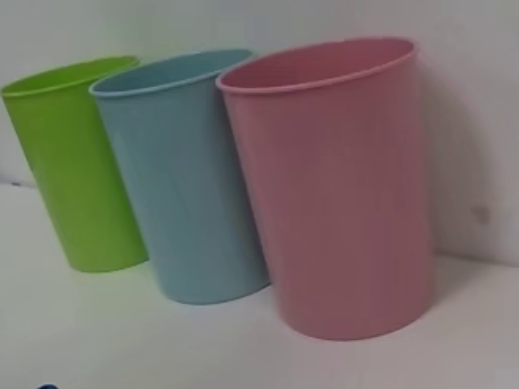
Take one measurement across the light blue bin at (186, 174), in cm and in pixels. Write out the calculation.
Actual span: about 26.4 cm
Edge pixels: (170, 58), (189, 305)
Span in pixels = sqrt((189 - 170)^2 + (305 - 58)^2) = 248 px
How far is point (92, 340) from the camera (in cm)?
59.9
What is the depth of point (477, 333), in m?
0.50
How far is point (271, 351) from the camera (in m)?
0.53
